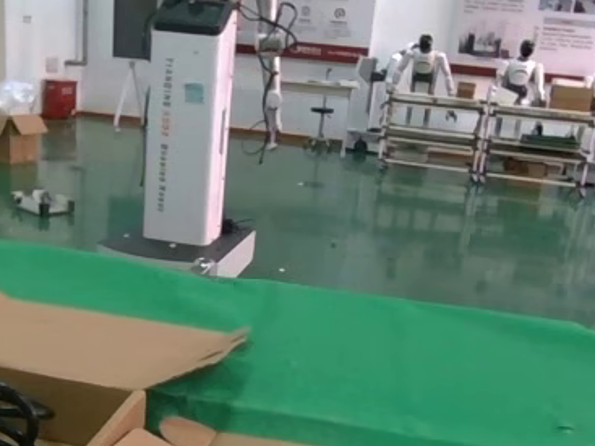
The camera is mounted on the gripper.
point <500, 128> depth:
6.16 metres
nearer of point <156, 308> and point <184, 119>:
point <156, 308>
depth reading for point <412, 218>:
4.52 metres
range to point <500, 52>:
6.40 metres
point <96, 174> depth value:
5.04 metres
